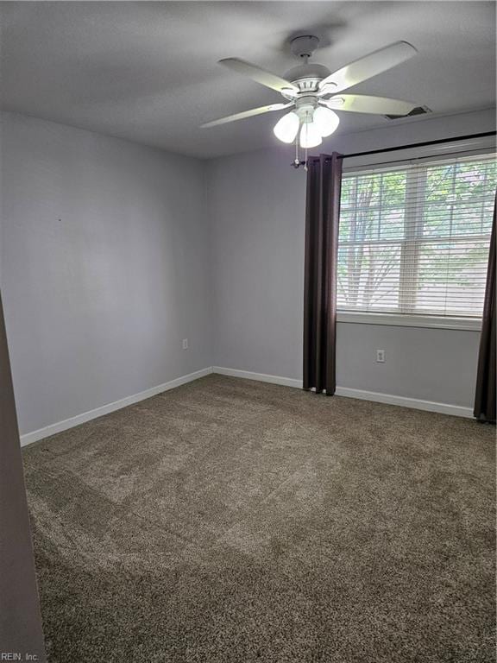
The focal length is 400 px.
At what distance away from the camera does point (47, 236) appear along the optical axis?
312cm

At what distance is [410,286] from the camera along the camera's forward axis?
142 inches

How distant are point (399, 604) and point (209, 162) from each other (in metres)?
4.27

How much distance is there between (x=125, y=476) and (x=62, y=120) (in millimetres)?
2603

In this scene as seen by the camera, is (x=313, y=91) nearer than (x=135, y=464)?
Yes

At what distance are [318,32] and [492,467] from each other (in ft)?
9.04

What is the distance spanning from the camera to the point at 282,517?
7.26 ft

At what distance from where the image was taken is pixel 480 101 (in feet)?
9.41

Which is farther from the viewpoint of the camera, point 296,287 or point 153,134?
point 296,287

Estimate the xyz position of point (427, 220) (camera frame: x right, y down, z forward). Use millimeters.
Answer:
(1514, -937, 3424)

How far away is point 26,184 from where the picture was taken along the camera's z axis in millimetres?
2957

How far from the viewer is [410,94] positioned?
2.69 meters

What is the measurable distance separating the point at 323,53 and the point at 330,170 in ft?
5.32

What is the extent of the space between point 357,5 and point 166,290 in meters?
3.02

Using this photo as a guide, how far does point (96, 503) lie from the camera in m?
2.36

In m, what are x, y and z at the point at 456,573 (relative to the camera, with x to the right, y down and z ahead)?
(0.93, 1.08, 1.81)

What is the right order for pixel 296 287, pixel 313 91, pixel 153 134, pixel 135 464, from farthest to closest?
1. pixel 296 287
2. pixel 153 134
3. pixel 135 464
4. pixel 313 91

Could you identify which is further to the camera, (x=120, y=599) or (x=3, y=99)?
(x=3, y=99)

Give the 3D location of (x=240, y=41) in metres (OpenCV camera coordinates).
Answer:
(-0.04, -1.39, 1.94)

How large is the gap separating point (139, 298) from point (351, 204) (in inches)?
86.7

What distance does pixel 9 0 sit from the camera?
1.56 meters

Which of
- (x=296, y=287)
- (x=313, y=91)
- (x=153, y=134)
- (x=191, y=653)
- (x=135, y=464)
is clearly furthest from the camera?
(x=296, y=287)

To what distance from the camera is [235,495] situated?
2.42m
